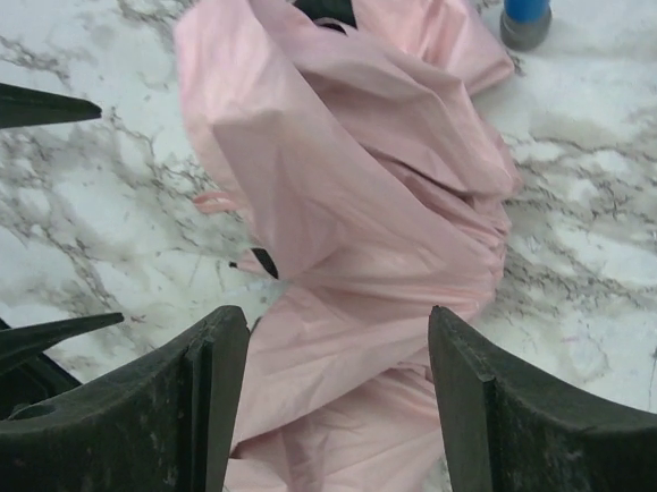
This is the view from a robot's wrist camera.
In the left-right direction, the small blue-capped cylinder @ (x=531, y=13) is displaced from the claw by eleven centimetres to the right.
From the end effector fingertips to the pink fabric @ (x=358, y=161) it is seven centimetres.
Counting only the direction the gripper points, the small blue-capped cylinder @ (x=531, y=13) is ahead of the jaw tips by twenty-two centimetres.
